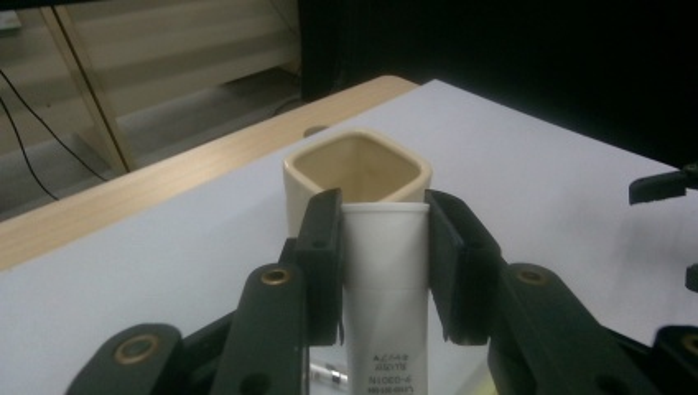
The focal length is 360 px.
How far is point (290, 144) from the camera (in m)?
0.488
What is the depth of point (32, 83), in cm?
108.0
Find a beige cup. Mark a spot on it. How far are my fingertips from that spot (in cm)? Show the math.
Where the fingertips would meet: pixel (379, 221), depth ≈ 11.4 cm
Beige cup: pixel (354, 160), depth ≈ 28.6 cm
Ahead = object depth − fingertip depth = 28.6 − 11.4 = 17.2 cm
Right of the fingertips ≈ -0.5 cm
Down from the fingertips ≈ -3.7 cm
Straight-line distance = √(ahead² + right² + down²) = √(17.2² + (-0.5)² + (-3.7)²) = 17.6 cm
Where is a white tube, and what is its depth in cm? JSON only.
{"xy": [384, 353], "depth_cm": 9.4}
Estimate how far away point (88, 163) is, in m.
1.442
